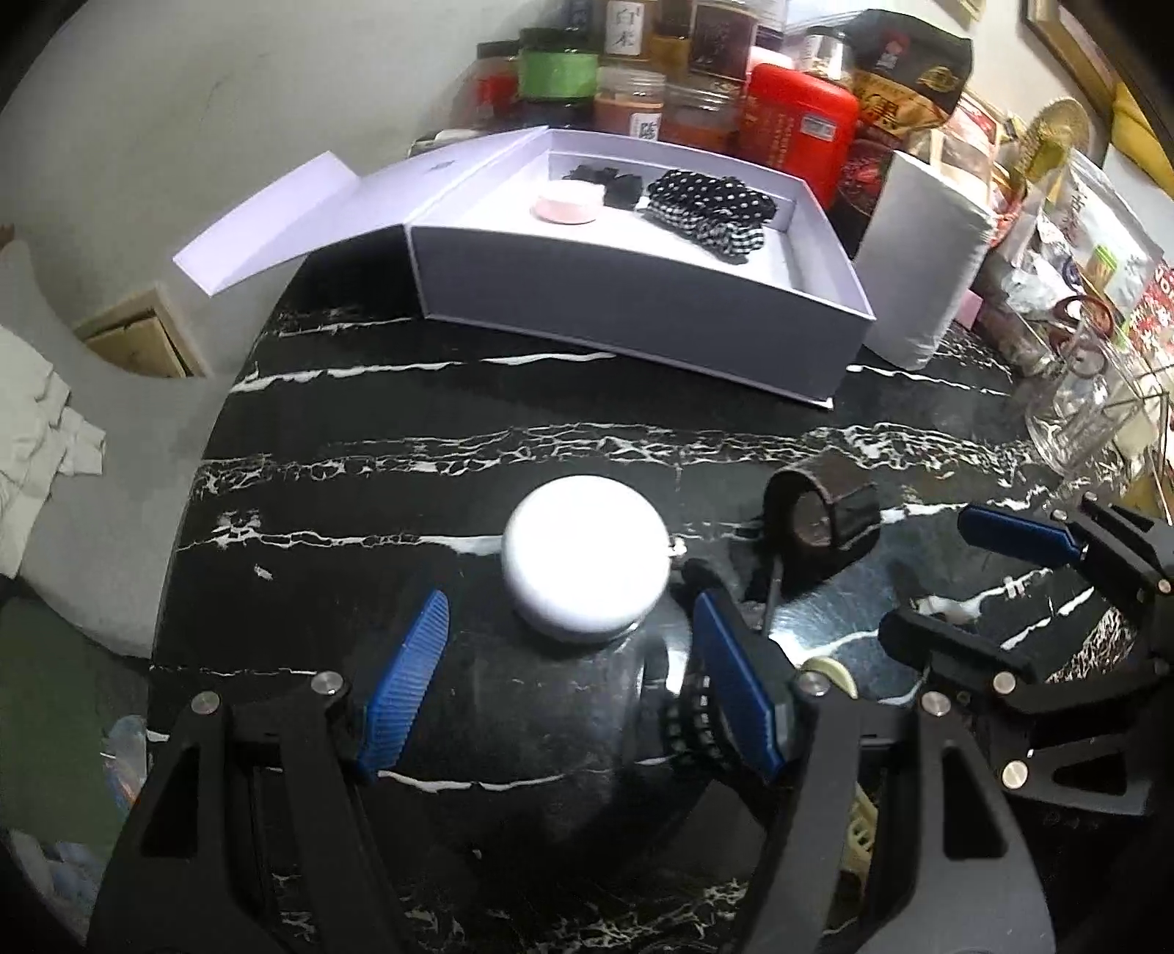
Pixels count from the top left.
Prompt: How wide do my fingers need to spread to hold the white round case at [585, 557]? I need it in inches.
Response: 2.0 inches

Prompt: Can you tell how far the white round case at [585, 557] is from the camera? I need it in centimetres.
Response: 12.8 centimetres

